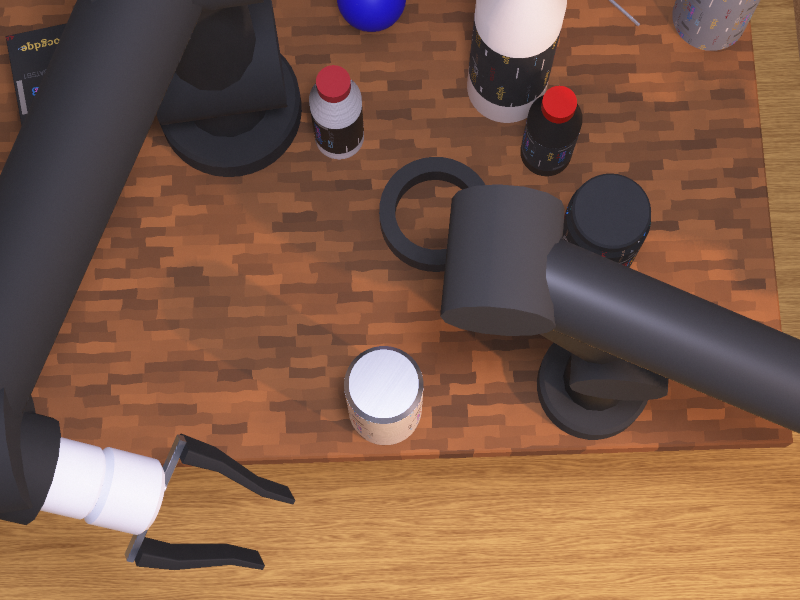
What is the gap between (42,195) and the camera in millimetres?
968

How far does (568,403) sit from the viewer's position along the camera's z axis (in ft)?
4.225

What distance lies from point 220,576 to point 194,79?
88.5 cm

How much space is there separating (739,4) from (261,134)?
451 millimetres

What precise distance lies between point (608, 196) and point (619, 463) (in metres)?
0.782

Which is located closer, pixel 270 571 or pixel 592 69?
pixel 592 69

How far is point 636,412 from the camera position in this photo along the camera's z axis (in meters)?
1.286

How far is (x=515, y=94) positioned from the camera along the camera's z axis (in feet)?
4.344

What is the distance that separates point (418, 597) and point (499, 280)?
1.044 metres

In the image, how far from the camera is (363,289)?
4.431 ft

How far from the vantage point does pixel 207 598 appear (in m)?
1.892

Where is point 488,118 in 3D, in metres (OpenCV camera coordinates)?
(0.085, -0.174, 1.393)

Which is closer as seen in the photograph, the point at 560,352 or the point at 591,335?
the point at 591,335

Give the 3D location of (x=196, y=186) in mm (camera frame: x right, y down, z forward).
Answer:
(-193, -107, 1376)

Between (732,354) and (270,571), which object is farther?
(270,571)

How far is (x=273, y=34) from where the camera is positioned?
1.223m

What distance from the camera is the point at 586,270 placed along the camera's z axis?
3.100 ft
